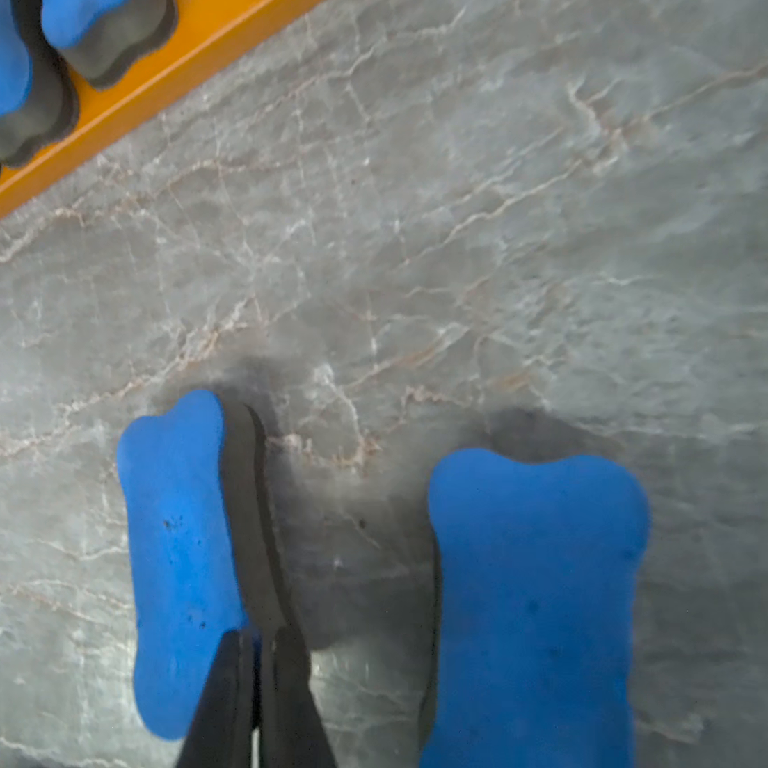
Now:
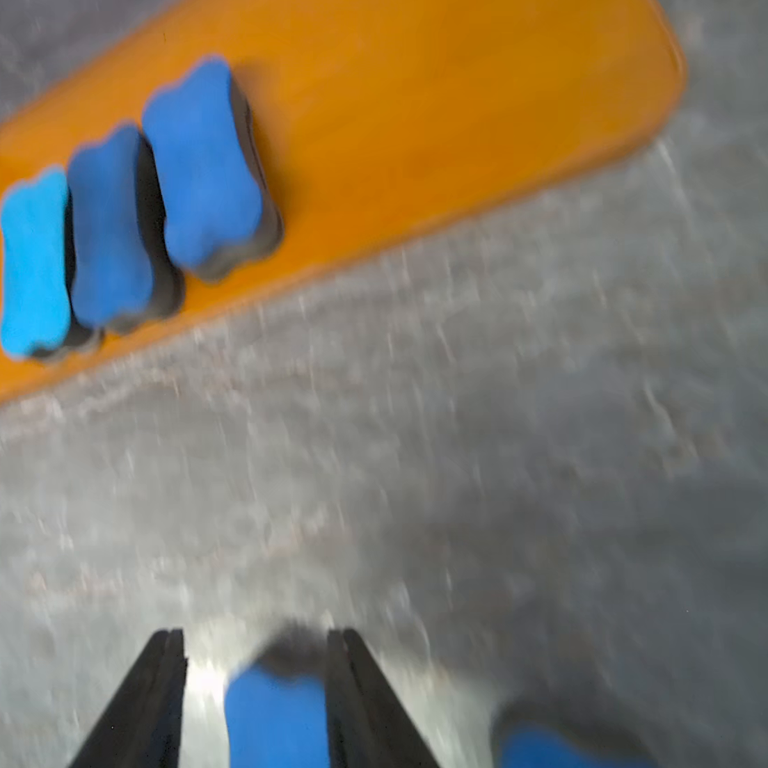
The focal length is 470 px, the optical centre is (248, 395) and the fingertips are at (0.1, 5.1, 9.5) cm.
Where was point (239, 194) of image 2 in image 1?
out of view
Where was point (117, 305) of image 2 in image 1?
out of view
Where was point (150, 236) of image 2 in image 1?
[27, 25]
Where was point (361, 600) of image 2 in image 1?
[283, 390]
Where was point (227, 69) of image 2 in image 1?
out of view
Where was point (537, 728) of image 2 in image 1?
[470, 452]
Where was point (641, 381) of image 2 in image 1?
[563, 84]
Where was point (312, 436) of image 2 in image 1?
[224, 232]
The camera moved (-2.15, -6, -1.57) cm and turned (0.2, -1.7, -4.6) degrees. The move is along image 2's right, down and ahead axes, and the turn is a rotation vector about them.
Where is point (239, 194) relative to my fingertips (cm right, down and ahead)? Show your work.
In image 1: out of view, so can't triangulate
Depth by eye: about 15.2 cm
Right of the camera: about -0.3 cm
Down from the camera: about -6.1 cm
From the fingertips = (right, down, depth) - fingertips = (-0.3, -6.1, 15.2) - (0.1, 5.1, 9.5) = (-0.4, -11.2, 5.7) cm
Would the fingertips close on that exact spot? no
